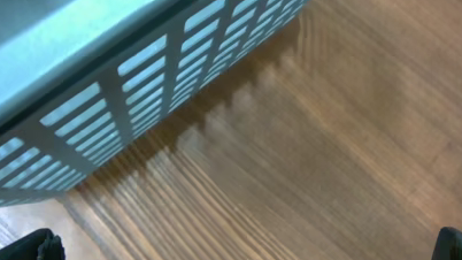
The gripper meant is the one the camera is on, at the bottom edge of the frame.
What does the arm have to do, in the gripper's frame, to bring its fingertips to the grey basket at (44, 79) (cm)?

Should be 4.5 cm to the left, 4.3 cm up and 0.8 cm forward.

